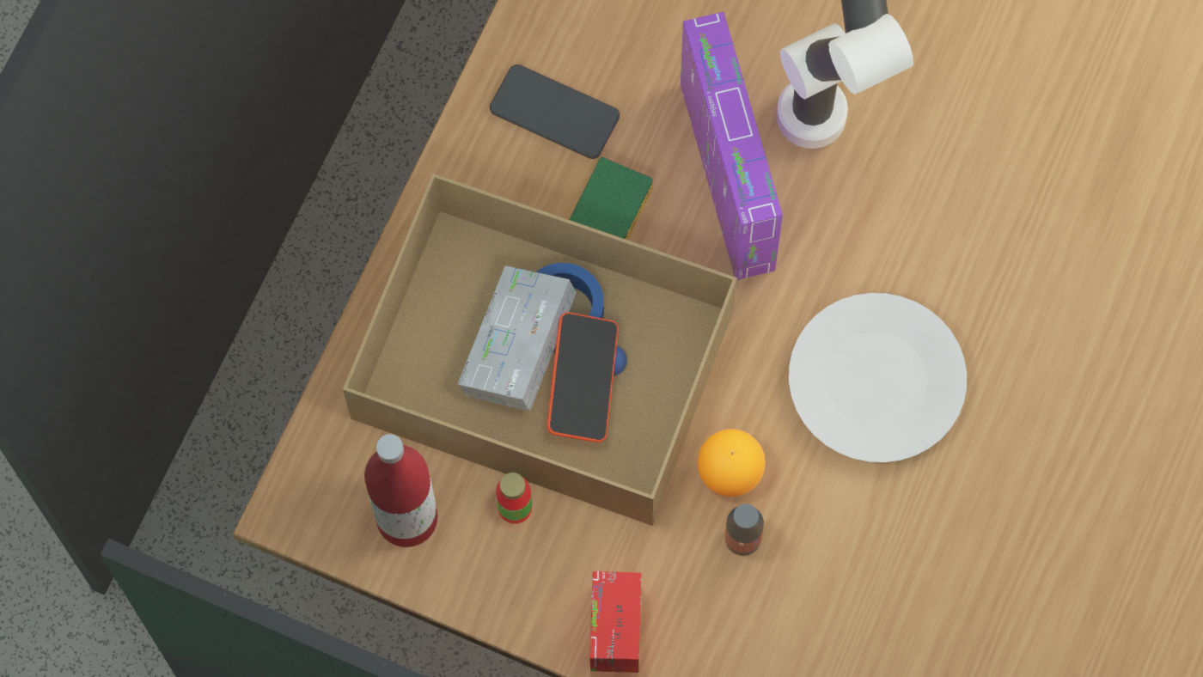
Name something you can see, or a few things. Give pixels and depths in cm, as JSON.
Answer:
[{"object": "box", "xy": [516, 338], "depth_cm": 380.0}, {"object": "bottle", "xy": [514, 498], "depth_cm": 374.3}]

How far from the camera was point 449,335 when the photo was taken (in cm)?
390.3

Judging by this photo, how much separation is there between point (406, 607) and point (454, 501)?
0.481ft

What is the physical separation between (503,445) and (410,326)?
25.7 centimetres

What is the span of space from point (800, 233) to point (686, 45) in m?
0.289

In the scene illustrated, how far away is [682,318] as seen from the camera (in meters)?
3.908

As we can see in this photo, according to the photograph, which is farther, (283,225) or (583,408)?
(283,225)

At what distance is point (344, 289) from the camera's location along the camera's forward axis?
4.739 meters

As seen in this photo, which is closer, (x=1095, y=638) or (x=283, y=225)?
(x=1095, y=638)

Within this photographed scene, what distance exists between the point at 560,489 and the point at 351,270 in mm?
1029

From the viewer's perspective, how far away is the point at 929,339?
3888 mm

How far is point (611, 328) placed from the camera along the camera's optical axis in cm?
382.4

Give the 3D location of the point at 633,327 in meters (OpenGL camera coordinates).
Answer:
(0.041, 0.014, -3.904)

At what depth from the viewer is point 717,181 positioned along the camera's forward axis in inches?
152.12

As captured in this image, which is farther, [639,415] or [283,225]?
[283,225]

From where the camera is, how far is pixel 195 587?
331.0cm

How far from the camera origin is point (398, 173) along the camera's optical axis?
188.99 inches

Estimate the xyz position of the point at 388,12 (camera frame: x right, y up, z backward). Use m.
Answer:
(-0.330, 0.507, -4.824)
